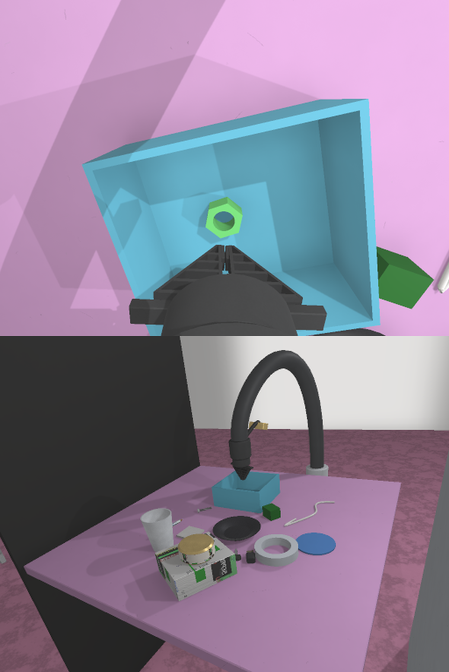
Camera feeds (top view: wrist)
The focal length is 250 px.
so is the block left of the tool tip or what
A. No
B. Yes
A. No
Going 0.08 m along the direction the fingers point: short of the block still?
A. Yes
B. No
B. No
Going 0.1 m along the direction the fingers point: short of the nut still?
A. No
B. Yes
A. No
